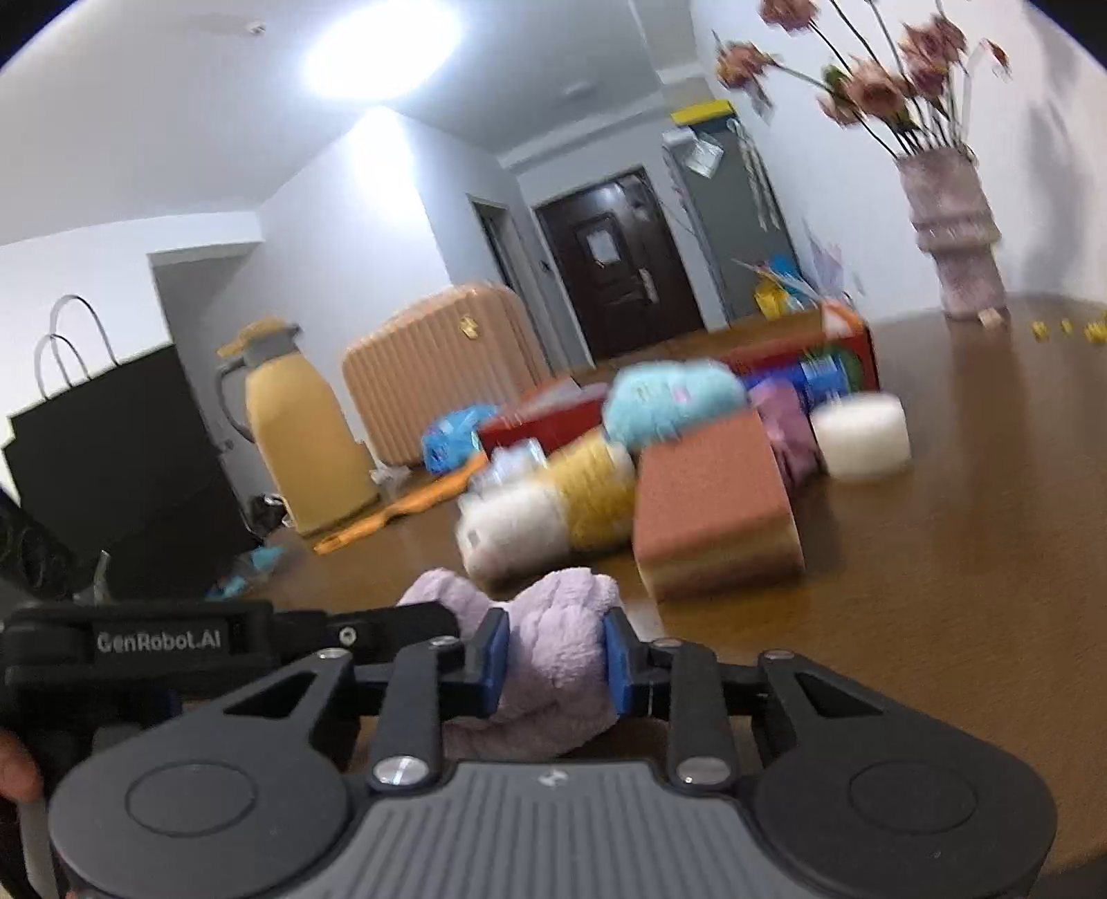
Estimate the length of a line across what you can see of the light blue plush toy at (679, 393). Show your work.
Physical size ≈ 8.5 cm
Endpoints: (603, 418), (735, 375)
Size in pixels = √((735 − 603)² + (418 − 375)²) = 139 px
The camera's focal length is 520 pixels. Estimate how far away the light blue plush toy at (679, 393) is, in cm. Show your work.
Distance from the camera = focal length × physical size / size in pixels = 520 × 8.5 / 139 = 31.8 cm
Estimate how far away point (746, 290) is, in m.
2.800
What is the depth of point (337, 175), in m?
2.687
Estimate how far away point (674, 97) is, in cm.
284.3
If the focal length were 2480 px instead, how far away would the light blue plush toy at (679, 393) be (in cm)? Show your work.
Distance from the camera = focal length × physical size / size in pixels = 2480 × 8.5 / 139 = 151.7 cm
